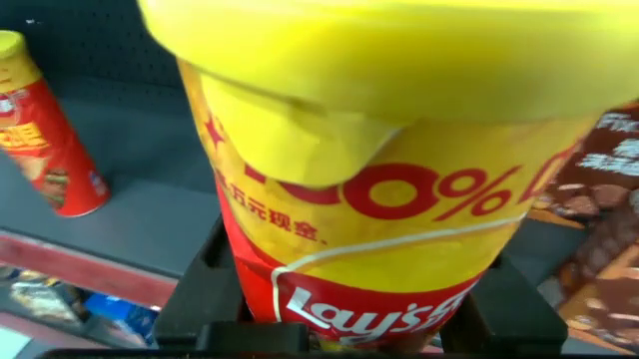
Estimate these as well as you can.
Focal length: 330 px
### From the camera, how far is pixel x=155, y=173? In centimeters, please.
Roughly 44.0 centimeters

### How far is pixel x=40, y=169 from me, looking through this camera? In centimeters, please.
Roughly 34.0 centimeters

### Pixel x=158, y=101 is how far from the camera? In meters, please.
Roughly 0.553 meters

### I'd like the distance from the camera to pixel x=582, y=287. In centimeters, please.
Roughly 23.9 centimeters

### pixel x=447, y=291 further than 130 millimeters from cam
No

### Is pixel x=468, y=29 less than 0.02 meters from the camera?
No

